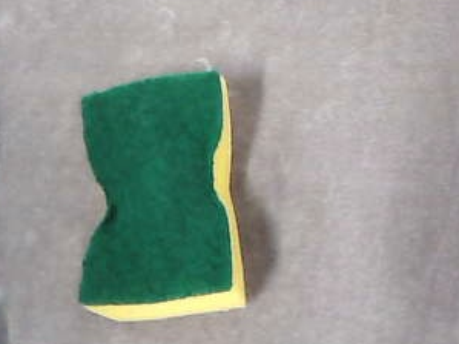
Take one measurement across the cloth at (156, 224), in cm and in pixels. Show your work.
Real span ~ 10.3 cm
Endpoints: (144, 79), (164, 318)
Apparent span = sqrt((164 - 144)**2 + (318 - 79)**2) = 240 px
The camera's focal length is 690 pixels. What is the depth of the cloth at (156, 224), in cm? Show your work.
Distance = focal length * real span / apparent span = 690 * 10.3 / 240 = 29.6 cm
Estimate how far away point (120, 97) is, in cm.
30.3
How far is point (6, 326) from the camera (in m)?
0.325
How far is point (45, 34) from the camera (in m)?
0.378
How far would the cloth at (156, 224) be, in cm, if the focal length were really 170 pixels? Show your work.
Distance = focal length * real span / apparent span = 170 * 10.3 / 240 = 7.3 cm
